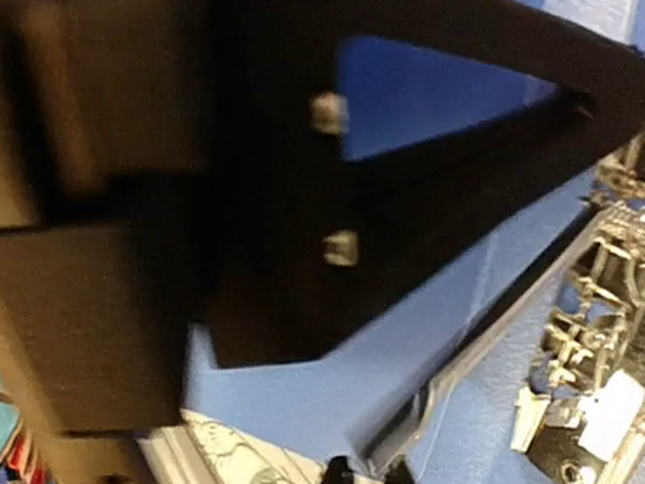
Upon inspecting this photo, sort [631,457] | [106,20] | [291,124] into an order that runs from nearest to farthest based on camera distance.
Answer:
1. [106,20]
2. [291,124]
3. [631,457]

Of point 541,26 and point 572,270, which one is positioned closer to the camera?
point 541,26

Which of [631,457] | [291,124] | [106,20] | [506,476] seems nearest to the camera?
[106,20]

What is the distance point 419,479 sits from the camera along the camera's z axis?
0.17 meters

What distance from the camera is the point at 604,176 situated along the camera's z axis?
0.11m

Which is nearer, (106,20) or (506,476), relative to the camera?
(106,20)

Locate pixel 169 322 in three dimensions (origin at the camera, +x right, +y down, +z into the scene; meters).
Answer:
(-0.017, 0.009, 0.066)

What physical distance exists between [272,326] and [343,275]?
0.01m

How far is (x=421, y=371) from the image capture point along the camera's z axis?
0.15 meters

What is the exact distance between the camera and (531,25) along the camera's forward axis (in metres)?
0.07

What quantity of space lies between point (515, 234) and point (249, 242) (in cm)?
7.8

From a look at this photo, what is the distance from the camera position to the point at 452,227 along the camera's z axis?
0.09 metres

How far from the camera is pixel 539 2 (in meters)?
0.12

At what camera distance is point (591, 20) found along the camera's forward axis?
4.39 inches

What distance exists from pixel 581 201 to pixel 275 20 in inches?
3.27

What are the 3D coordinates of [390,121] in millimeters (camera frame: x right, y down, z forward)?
(14, -25, 122)

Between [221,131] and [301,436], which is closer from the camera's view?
[221,131]

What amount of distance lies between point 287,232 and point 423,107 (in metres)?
0.06

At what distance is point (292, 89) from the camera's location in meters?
0.07

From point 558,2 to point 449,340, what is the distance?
0.280 ft

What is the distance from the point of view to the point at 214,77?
0.06 meters

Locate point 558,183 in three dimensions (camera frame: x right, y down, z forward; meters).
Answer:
(0.038, -0.009, 0.091)
